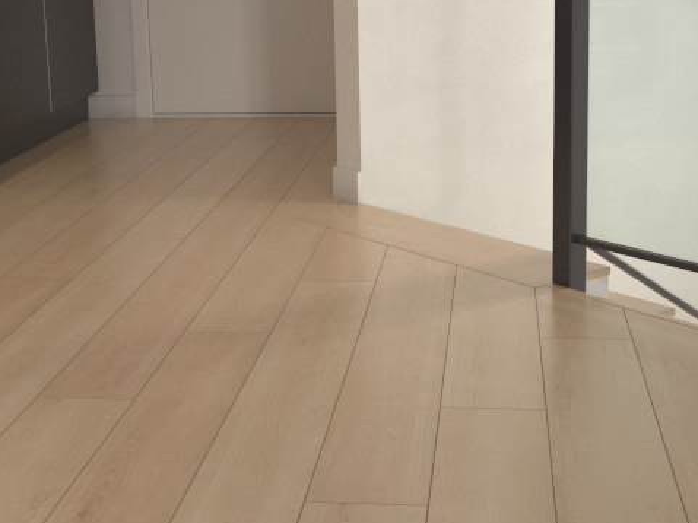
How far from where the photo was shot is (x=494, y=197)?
13.5 feet

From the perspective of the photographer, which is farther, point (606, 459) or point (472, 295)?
point (472, 295)

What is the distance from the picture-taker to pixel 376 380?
2383 millimetres

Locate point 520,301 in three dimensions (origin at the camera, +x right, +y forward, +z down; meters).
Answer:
(0.37, 2.82, 0.09)

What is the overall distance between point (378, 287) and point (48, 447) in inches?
40.5

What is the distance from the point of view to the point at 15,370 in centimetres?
247

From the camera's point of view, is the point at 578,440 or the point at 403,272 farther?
the point at 403,272

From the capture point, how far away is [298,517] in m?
1.87

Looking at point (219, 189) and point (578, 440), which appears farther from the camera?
point (219, 189)

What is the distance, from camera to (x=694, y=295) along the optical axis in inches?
128

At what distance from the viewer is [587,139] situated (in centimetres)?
281

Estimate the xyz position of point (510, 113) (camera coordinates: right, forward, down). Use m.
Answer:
(0.51, 4.07, -0.47)

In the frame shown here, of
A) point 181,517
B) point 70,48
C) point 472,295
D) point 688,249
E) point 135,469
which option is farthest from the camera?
point 70,48

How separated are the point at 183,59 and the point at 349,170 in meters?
1.80

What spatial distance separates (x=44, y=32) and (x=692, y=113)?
9.40 ft

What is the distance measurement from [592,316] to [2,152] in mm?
2515

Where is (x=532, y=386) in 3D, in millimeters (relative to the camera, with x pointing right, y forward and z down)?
(326, 2338, 221)

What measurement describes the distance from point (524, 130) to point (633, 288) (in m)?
0.84

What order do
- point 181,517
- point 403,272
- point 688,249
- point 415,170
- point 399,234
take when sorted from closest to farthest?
point 181,517 → point 688,249 → point 403,272 → point 399,234 → point 415,170

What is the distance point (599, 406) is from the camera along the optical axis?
2242 mm

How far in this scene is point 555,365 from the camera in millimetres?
2437

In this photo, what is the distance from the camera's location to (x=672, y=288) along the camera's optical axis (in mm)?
3184

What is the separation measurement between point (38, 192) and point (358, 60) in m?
1.12
